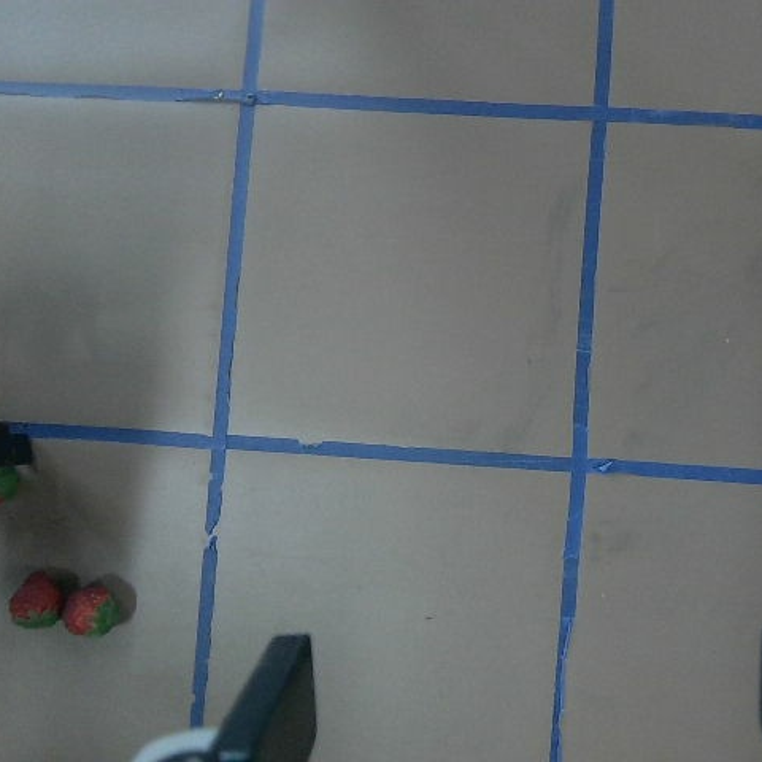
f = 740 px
Query: What's the approach distance from the fingertips to the red strawberry located at 35,604? Roughly is fine. Use a full sentence.
Result: Along where the gripper points, the separation between its tips and the red strawberry located at 35,604 is 0.30 m.
Query: Is the tool tip left of the red strawberry located at 35,604?
Result: nope
